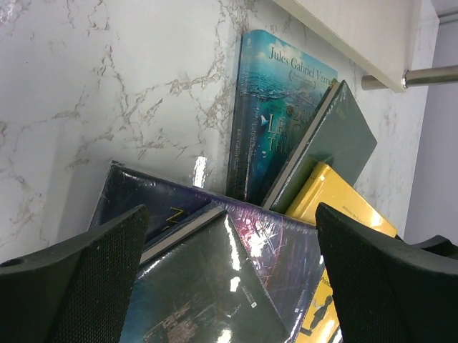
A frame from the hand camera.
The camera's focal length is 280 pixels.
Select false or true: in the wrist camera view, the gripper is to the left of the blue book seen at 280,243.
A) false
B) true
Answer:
B)
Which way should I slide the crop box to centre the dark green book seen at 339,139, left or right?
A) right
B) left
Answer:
A)
